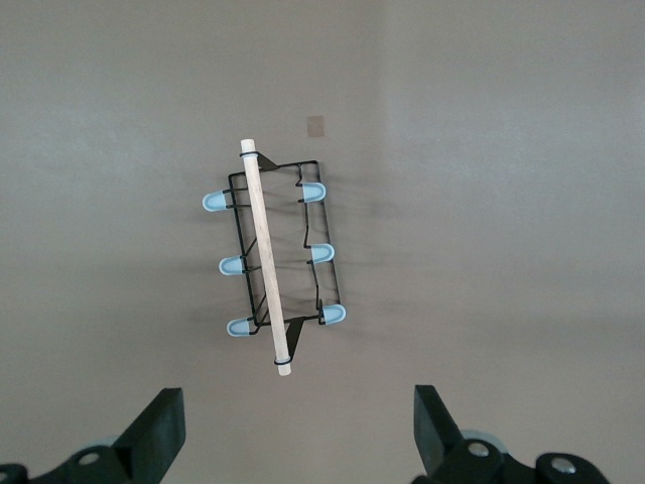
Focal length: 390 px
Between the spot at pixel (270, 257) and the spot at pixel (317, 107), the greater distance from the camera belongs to the spot at pixel (317, 107).
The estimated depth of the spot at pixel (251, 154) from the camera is 38.5 cm.
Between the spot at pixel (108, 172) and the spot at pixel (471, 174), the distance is 53.0 cm.
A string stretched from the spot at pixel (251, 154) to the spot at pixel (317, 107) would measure 21.0 cm.
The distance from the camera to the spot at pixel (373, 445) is 61.1 cm.
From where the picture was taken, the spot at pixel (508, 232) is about 56.8 cm away.
